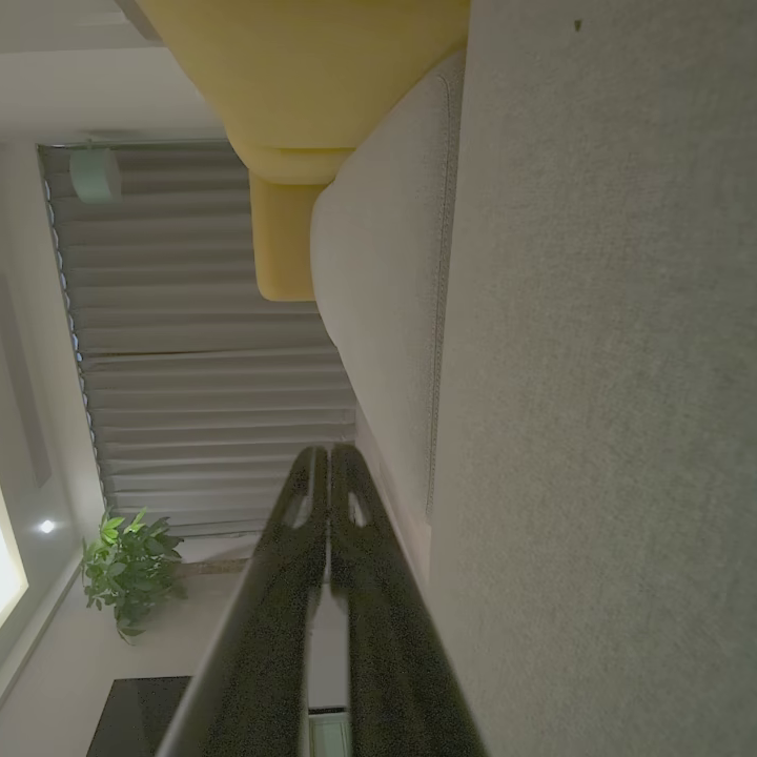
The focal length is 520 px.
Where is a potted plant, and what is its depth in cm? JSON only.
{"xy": [134, 558], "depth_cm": 355.2}
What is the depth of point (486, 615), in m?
0.297
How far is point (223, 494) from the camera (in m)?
4.313
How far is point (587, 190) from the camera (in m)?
0.188
